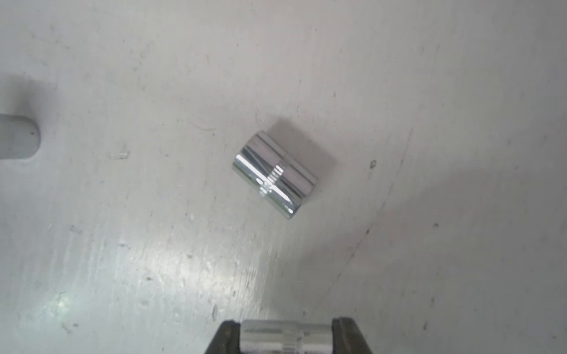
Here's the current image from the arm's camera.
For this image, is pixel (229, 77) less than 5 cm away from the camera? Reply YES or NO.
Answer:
NO
